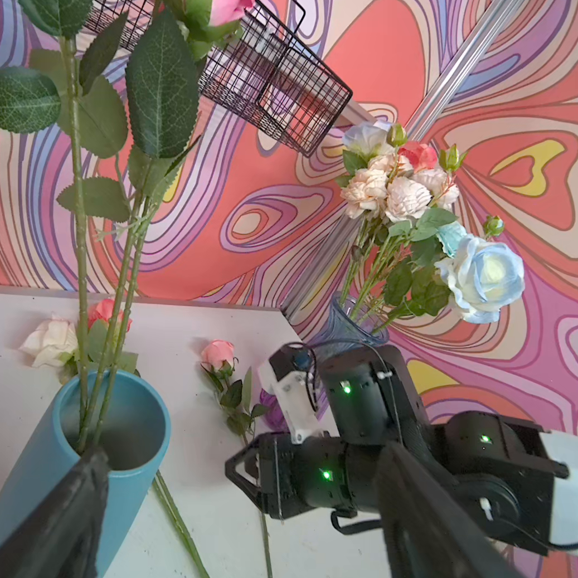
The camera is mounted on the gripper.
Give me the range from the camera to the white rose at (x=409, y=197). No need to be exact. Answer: about 20 inches
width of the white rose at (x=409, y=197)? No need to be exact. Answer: about 2 inches
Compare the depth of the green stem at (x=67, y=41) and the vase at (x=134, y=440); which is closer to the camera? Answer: the green stem
